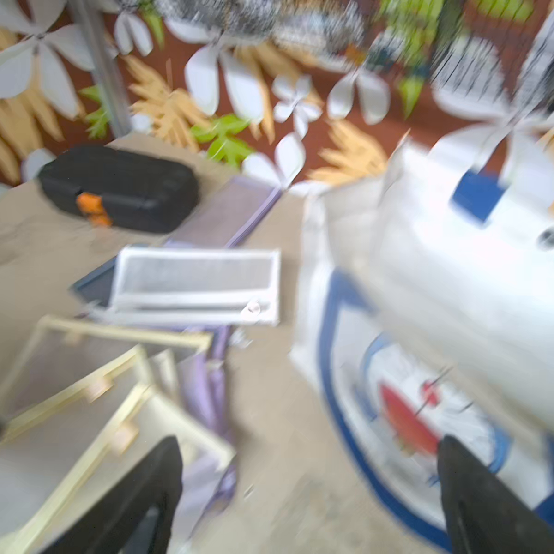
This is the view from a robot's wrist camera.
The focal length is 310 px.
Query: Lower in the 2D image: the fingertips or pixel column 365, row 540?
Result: pixel column 365, row 540
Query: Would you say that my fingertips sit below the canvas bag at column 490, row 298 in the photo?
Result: yes
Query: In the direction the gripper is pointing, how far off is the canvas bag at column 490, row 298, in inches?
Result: 7.6 inches
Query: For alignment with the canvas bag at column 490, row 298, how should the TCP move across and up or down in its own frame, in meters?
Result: right by 0.169 meters, down by 0.060 meters
